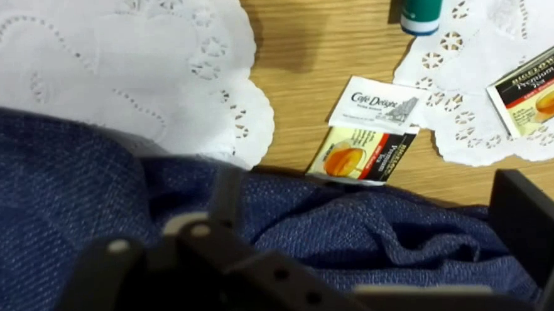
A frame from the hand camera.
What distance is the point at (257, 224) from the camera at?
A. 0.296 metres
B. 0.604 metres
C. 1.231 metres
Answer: A.
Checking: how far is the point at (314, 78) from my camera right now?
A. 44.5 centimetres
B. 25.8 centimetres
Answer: B.
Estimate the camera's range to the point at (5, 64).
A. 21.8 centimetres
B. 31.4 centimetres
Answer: A.
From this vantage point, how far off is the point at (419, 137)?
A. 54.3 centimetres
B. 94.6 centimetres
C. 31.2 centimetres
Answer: C.
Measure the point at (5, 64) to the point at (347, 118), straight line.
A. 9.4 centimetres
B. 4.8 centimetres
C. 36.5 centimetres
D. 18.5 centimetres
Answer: D.
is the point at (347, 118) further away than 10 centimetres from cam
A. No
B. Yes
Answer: B.
